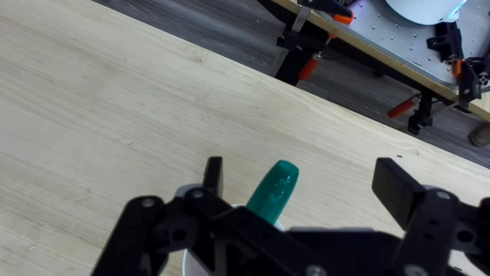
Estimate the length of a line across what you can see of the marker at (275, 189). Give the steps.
True size ≈ 1.9 cm
Edge pixels: (261, 180), (289, 198)
Apparent size = sqrt((289 - 261)^2 + (198 - 180)^2) = 33 px
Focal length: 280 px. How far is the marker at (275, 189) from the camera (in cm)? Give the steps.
Distance = focal length * true size / apparent size = 280 * 1.9 / 33 = 16.1 cm
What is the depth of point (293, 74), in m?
0.69
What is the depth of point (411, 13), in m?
0.52
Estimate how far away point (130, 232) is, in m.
0.09
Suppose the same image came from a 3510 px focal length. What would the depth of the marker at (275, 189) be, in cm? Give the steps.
Distance = focal length * true size / apparent size = 3510 * 1.9 / 33 = 202.1 cm
